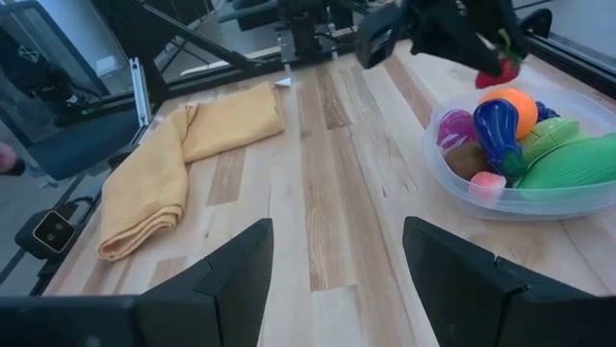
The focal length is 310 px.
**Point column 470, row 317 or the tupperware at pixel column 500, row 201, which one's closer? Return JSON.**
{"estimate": "point column 470, row 317"}

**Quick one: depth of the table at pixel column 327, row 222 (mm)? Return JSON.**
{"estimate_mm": 348}

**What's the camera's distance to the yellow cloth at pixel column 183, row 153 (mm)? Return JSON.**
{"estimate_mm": 506}

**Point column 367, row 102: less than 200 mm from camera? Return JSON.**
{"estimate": false}

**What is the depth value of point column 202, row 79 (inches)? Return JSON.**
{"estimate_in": 29.6}

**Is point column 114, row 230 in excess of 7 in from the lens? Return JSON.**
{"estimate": true}

